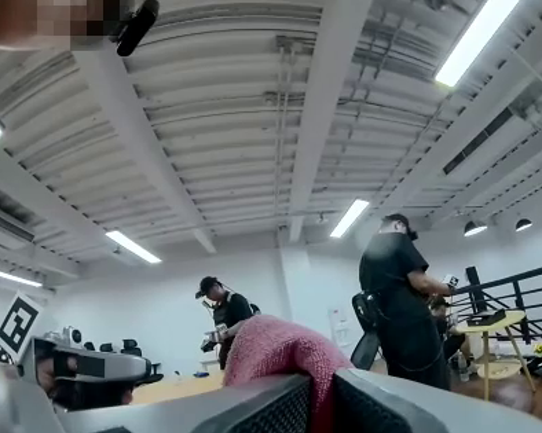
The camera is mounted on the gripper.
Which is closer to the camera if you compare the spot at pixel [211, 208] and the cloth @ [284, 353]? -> the cloth @ [284, 353]
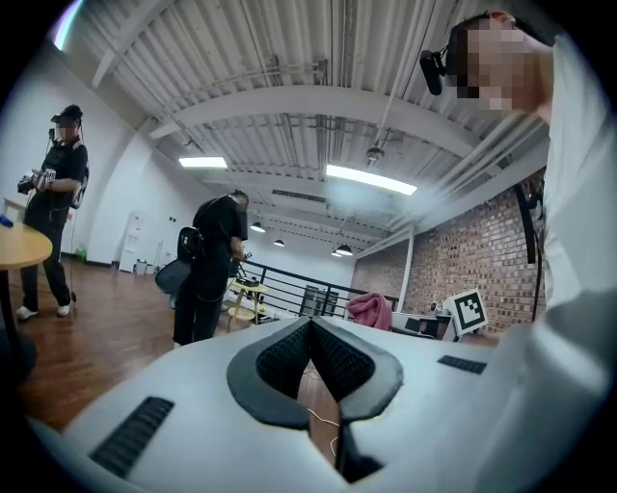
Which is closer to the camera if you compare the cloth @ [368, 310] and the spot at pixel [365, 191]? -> the cloth @ [368, 310]
